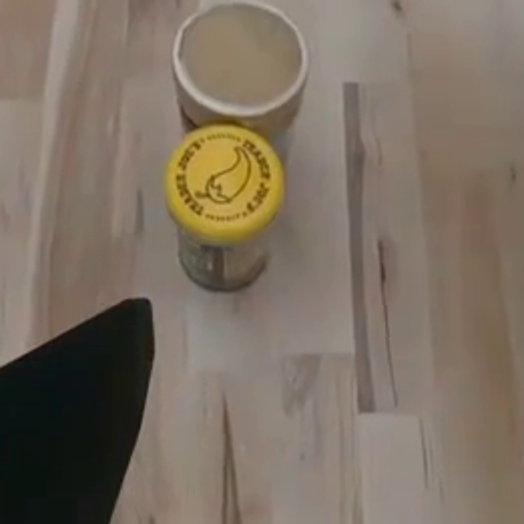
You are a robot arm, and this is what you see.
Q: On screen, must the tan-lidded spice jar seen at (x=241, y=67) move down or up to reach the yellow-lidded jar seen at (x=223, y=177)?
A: down
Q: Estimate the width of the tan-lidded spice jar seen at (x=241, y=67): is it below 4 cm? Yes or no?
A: no
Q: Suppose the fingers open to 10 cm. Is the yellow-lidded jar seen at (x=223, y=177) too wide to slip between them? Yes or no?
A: no
